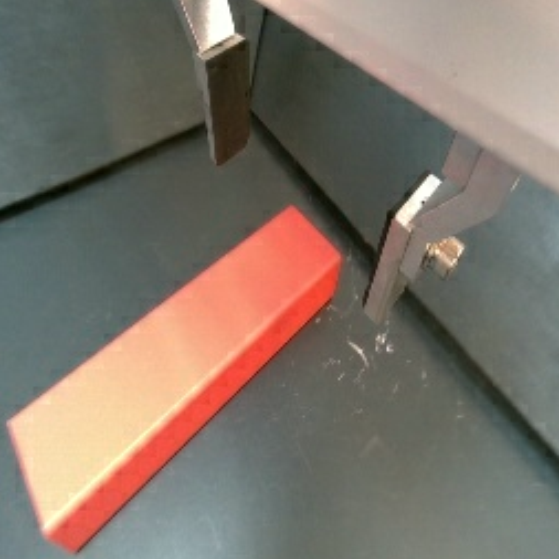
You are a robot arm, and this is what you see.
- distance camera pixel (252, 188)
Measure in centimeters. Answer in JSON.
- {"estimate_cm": 24.3}
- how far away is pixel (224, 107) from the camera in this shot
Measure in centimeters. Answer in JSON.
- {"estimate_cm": 15.6}
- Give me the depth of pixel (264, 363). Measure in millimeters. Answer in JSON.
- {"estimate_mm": 173}
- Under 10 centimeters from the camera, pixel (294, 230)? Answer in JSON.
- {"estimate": false}
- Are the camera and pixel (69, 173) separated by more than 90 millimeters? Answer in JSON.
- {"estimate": true}
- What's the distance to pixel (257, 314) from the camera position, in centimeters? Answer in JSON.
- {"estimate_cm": 16.1}
